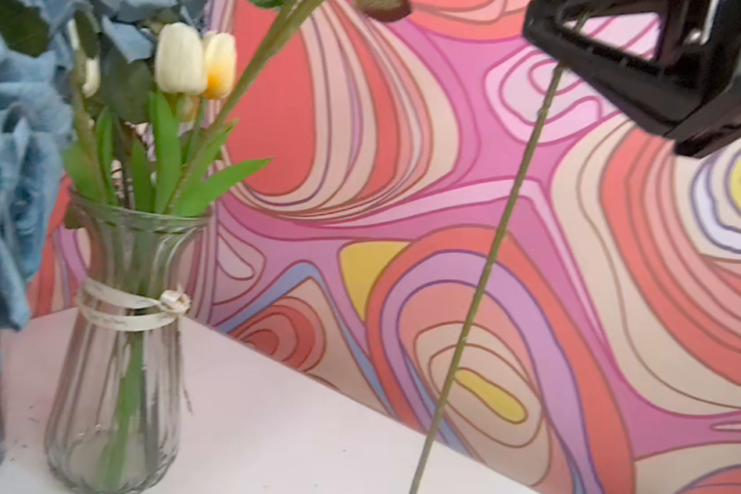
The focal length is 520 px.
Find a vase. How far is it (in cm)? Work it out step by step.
Location: (117, 403)
Endpoints: (69, 342), (181, 357)
Size in the image = √((181 − 69)² + (357 − 342)²) = 113 px
Physical size ≈ 8.0 cm
Depth = focal length × physical size ÷ size in the image = 520 × 8.0 ÷ 113 = 36.8 cm
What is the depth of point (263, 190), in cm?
72.7
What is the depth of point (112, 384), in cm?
38.1
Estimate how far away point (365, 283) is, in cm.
67.7
